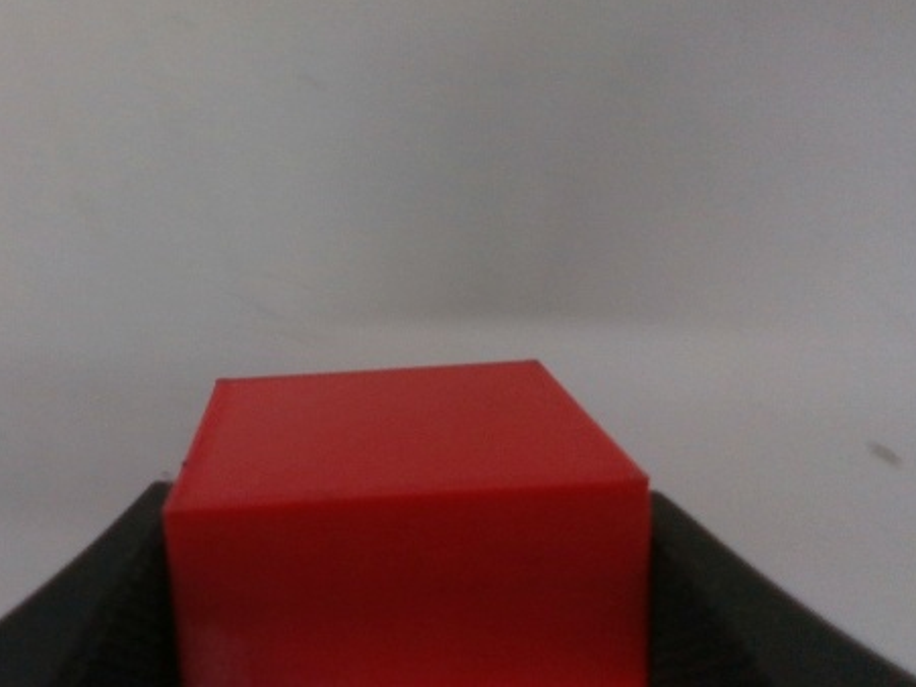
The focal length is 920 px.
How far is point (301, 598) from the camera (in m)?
0.102
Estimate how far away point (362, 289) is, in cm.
20.0
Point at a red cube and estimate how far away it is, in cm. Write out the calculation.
Pixel: (411, 523)
Endpoints: (165, 524), (648, 524)
Apparent size = 648 − 165 = 483 px
Actual size ≈ 5.4 cm
Depth = focal length × actual size ÷ apparent size = 920 × 5.4 ÷ 483 = 10.3 cm
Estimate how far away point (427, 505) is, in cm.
10.1
